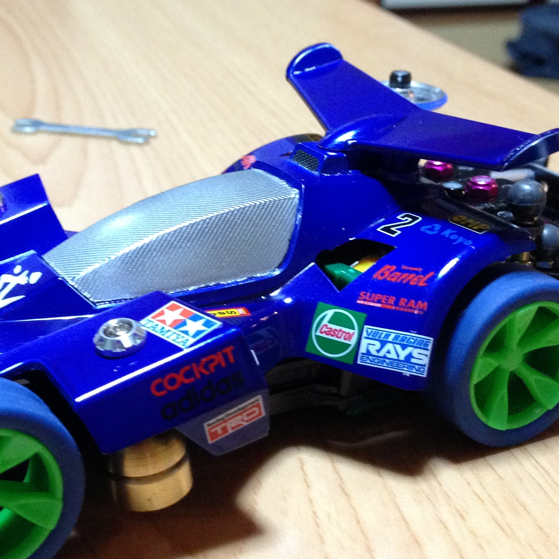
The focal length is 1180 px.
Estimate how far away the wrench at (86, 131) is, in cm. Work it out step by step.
Opposite edges: (13, 124), (154, 136)
Real size parallel to the image plane ~ 3.9 cm
Size in the image = sqrt((154 - 13)**2 + (136 - 124)**2) = 142 px
Distance = focal length * real size / size in the image = 1180 * 3.9 / 142 = 32.4 cm
